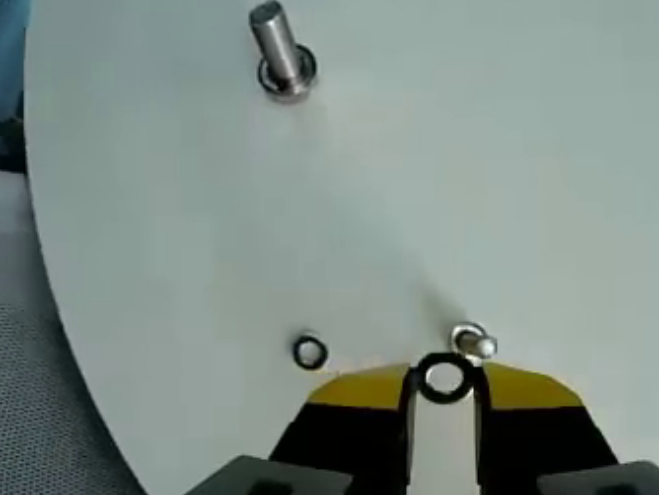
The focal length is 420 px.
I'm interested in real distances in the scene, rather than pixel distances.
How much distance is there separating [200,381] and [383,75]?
8.61 inches

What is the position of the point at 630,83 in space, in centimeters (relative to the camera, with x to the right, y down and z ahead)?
(20.2, -10.9, 21.3)

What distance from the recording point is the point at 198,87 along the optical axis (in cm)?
26.8

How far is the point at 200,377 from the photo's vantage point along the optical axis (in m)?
0.232

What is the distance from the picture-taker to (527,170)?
0.217 metres

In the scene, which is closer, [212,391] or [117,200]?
[212,391]

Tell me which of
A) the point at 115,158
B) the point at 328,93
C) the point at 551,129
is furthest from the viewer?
the point at 115,158

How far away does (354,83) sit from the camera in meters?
0.247

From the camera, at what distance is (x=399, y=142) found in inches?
9.24

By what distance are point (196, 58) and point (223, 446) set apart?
25.8 centimetres

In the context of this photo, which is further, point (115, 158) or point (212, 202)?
point (115, 158)

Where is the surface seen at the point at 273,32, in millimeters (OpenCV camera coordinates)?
(-34, -107, 192)

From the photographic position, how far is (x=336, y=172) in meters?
0.238

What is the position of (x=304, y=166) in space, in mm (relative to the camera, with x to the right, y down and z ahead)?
(-15, -47, 243)

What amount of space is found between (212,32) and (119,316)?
210 mm

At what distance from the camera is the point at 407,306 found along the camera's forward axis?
21.8cm

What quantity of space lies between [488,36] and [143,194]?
0.257 metres

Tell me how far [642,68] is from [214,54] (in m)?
0.314

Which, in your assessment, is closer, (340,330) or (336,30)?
(340,330)

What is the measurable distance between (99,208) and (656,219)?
370 millimetres

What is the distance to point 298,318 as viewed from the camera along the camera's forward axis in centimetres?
22.7

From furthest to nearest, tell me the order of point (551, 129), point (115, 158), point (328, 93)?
point (115, 158), point (328, 93), point (551, 129)

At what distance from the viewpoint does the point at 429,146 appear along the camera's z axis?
23.1 cm
